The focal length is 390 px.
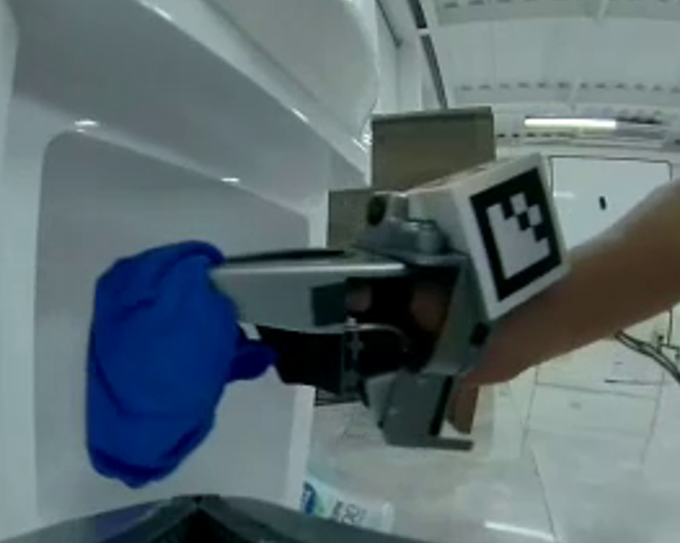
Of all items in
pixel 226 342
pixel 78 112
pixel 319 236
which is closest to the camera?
pixel 78 112

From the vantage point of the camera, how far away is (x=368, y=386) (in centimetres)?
21.7

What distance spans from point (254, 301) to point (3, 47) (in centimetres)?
14.3

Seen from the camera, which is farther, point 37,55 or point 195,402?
point 195,402

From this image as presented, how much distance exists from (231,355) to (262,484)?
7.70 inches

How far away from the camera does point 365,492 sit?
0.560m

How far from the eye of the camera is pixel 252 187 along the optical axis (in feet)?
0.836

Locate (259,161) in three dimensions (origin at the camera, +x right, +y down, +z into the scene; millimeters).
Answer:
(-47, -69, 239)

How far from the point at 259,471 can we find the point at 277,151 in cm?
25.8

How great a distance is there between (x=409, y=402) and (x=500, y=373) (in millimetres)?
56

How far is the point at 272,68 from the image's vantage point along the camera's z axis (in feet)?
0.596

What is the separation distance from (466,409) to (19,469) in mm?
941

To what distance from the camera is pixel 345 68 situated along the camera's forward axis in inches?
8.75

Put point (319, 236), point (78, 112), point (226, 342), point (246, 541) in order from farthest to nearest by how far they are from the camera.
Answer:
point (319, 236) > point (226, 342) > point (78, 112) > point (246, 541)

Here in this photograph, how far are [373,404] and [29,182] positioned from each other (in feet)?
0.650

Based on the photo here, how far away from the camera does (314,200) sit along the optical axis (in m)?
0.328

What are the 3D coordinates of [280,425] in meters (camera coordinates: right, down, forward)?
(-0.045, 0.131, 0.318)

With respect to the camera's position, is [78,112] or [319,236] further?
[319,236]

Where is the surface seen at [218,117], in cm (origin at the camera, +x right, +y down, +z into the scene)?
(-5.6, -7.8, 18.4)

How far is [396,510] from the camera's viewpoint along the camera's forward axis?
1.716 feet

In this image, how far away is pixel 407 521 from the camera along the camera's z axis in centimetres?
49.9

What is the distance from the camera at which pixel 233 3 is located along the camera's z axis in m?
0.144

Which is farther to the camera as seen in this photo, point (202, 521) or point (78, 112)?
point (78, 112)
